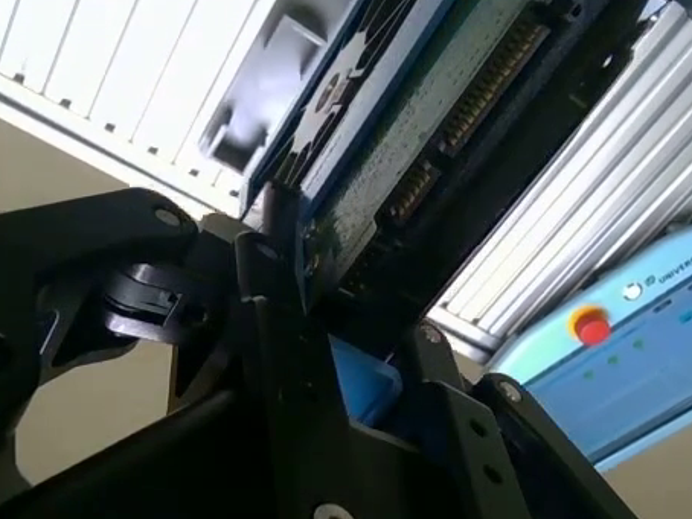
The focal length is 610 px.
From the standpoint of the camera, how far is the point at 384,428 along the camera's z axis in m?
0.117

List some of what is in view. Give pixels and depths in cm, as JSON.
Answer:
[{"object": "disk", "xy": [453, 102], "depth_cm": 11.4}]

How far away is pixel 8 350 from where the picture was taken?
68mm

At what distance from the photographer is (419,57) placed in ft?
0.445

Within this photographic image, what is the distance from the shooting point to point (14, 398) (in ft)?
0.209

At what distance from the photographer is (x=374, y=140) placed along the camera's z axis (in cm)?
13.8

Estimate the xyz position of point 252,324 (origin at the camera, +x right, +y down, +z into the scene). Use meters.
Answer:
(-0.015, 0.010, 0.094)

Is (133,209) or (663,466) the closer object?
(133,209)

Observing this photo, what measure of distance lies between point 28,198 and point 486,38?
59.17 inches

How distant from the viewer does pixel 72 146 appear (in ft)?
1.671

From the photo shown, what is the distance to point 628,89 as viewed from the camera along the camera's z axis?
1.680 feet

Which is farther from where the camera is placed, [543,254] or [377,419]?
[543,254]

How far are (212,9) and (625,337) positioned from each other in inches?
18.95

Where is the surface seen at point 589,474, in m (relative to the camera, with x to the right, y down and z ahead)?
(0.042, 0.037, 0.107)

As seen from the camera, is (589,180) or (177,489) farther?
(589,180)

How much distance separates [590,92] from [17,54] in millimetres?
496

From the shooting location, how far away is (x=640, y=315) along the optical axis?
0.593 m

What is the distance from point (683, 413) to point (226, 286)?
2.235 feet
